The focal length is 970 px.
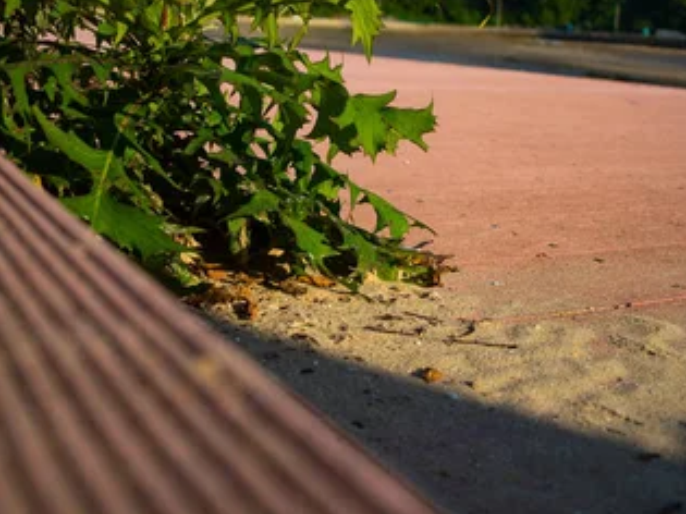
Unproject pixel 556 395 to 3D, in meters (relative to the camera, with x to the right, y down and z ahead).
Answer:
(0.54, 0.35, 2.47)

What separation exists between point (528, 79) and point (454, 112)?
7.79 meters

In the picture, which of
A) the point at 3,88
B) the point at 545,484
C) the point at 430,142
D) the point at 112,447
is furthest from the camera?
the point at 430,142

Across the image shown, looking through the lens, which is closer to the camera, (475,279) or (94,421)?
(94,421)

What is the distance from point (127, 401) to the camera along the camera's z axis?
0.94 m

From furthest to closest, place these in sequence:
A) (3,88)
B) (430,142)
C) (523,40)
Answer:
1. (523,40)
2. (430,142)
3. (3,88)

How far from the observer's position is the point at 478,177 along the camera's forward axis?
5447mm

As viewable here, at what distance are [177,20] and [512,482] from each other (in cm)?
181

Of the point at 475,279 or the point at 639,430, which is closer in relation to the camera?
the point at 639,430

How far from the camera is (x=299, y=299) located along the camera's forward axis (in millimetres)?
3073

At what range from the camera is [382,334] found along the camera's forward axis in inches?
112

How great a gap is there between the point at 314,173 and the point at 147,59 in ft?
2.17

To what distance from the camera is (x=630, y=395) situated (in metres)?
2.50

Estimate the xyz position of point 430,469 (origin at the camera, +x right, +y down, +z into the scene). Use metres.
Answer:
(0.18, 0.44, 2.06)

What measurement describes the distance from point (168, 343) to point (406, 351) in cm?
173

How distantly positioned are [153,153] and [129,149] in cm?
31

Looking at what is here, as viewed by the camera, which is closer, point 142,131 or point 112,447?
point 112,447

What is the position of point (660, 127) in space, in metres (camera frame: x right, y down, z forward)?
(2.92, -1.19, 8.85)

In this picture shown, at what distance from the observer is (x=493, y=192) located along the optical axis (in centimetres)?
504

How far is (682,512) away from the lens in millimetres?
1945

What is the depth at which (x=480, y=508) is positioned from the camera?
192 cm

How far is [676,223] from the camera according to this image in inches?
182

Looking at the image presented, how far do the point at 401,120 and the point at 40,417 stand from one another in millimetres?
2027
